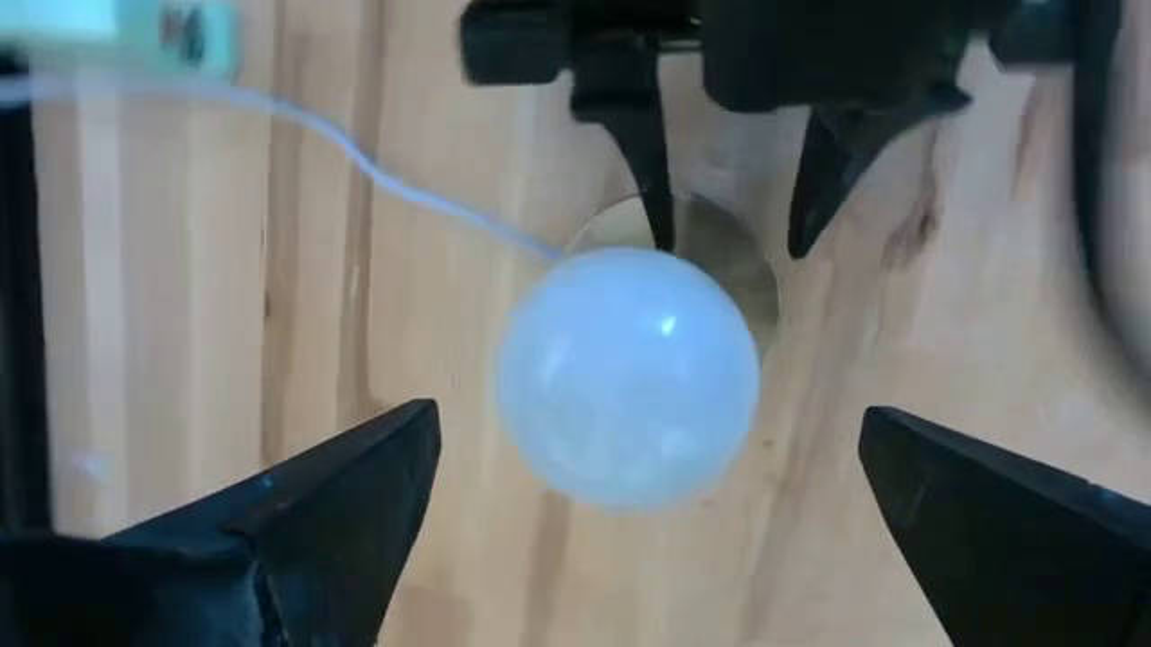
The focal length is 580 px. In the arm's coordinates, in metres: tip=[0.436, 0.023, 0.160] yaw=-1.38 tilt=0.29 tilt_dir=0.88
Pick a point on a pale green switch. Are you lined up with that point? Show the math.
Pale green switch: pixel (162, 36)
Spot straight below the gripper: (641, 412)
Gap right in the image ≈ -0.220 m
Gap up in the image ≈ 0.130 m
Image right, in the arm's axes = (cos(yaw), sin(yaw)) = (cos(-1.38), sin(-1.38)) = (0.190, -0.982)
Image up, in the arm's axes = (-sin(yaw), cos(yaw)) = (0.982, 0.190)
Move = gap right * image right + gap up * image up = -0.220 * (0.190, -0.982) + 0.130 * (0.982, 0.190) = (0.086, 0.241) m
Goal = tip + move = (0.436, 0.023) + (0.086, 0.241) = (0.522, 0.264) m
Distance to move = sqrt(0.086^2 + 0.241^2) = 0.256 m
Lined up (within 0.02 m)? 0.256 >= 0.02, so no
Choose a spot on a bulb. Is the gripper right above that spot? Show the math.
Bulb: pixel (605, 437)
Spot straight below the gripper: (641, 412)
Gap right in the image ≈ -0.007 m
Gap up in the image ≈ -0.006 m
Image right, in the arm's axes = (cos(yaw), sin(yaw)) = (cos(-1.38), sin(-1.38)) = (0.190, -0.982)
Image up, in the arm's axes = (-sin(yaw), cos(yaw)) = (0.982, 0.190)
Move = gap right * image right + gap up * image up = -0.007 * (0.190, -0.982) + (-0.006) * (0.982, 0.190) = (-0.007, 0.006) m
Goal = tip + move = (0.436, 0.023) + (-0.007, 0.006) = (0.429, 0.029) m
Distance to move = sqrt((-0.007)^2 + 0.006^2) = 0.009 m
Lined up (within 0.02 m)? 0.009 < 0.02, so yes
